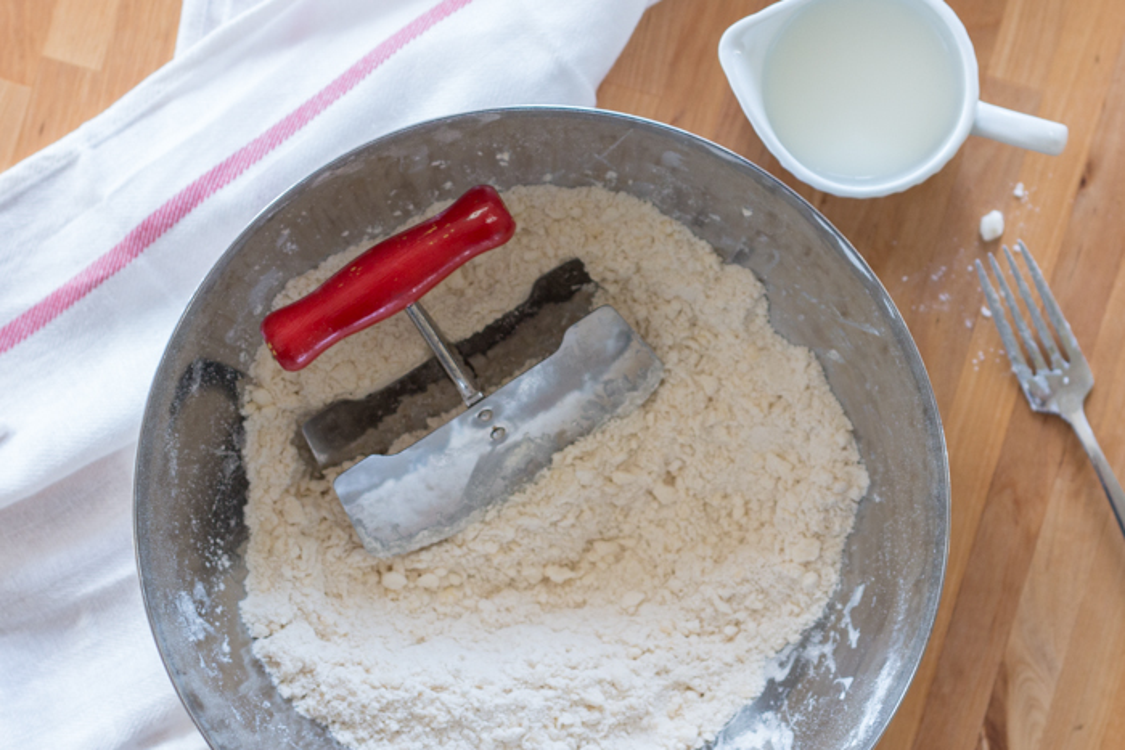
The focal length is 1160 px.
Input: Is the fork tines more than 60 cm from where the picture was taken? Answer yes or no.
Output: No.
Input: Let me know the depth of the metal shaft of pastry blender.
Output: Roughly 41.6 cm.
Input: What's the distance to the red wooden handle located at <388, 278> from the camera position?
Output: Roughly 38.2 cm.
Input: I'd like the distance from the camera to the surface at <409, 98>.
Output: Roughly 42.3 cm.
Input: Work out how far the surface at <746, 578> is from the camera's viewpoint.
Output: Roughly 43.3 cm.
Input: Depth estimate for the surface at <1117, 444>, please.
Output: Roughly 43.1 cm.
